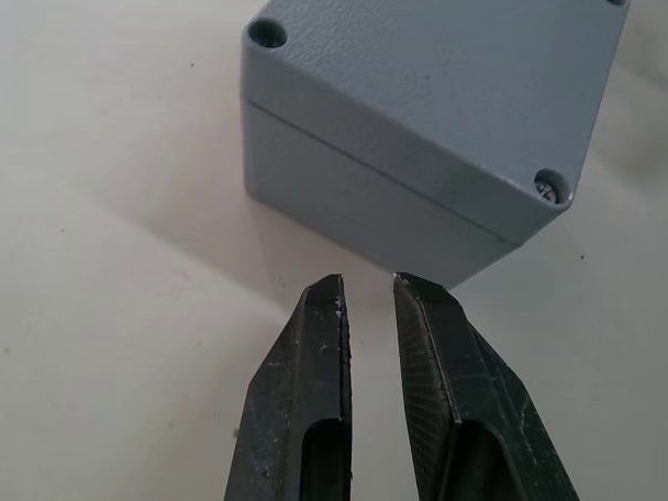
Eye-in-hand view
Query: What's the z-distance of pixel x=185, y=259 from the camera? Reply in plain English.
Result: It's about 4.7 inches away.
Query: What's the z-distance of pixel x=499, y=35 from the camera? Reply in plain English.
Result: It's about 3.8 inches away.
Query: What's the z-distance of pixel x=414, y=85 from the camera? Reply in plain English.
Result: It's about 3.4 inches away.
